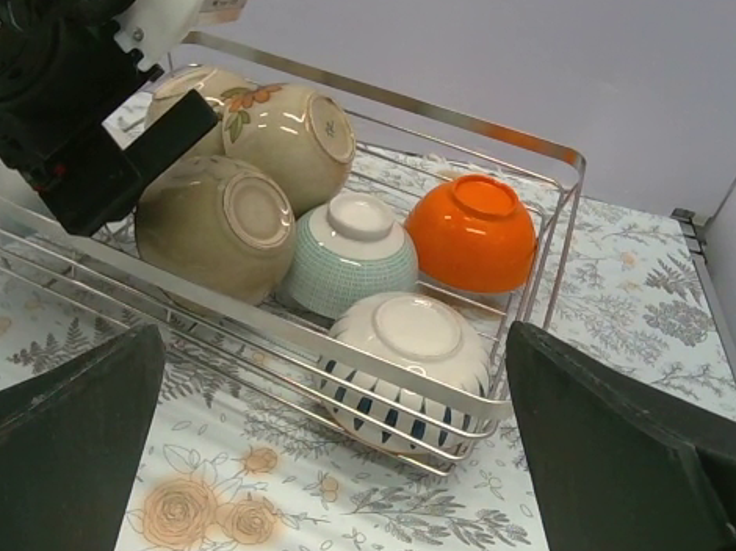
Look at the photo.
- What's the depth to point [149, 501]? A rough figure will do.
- Approx. 35 centimeters
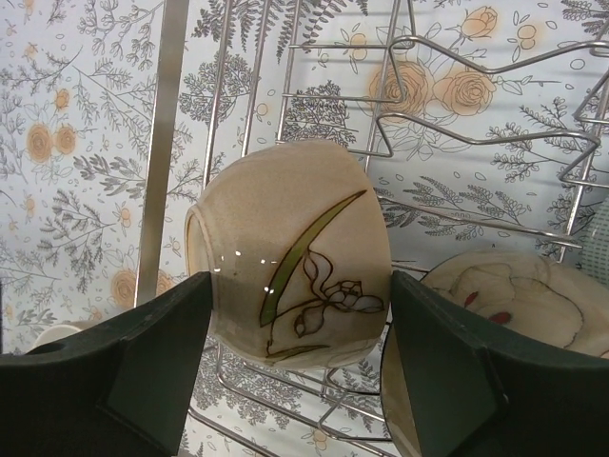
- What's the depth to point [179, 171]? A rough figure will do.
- Approx. 31 centimeters
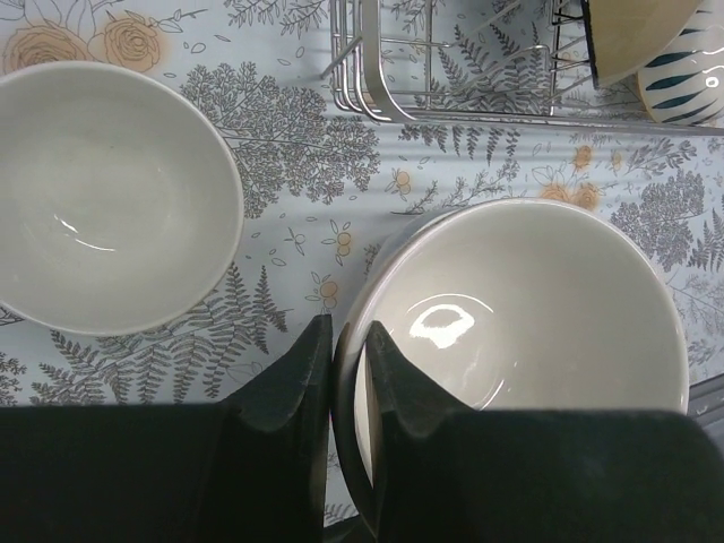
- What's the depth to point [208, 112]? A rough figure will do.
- Approx. 25 centimeters
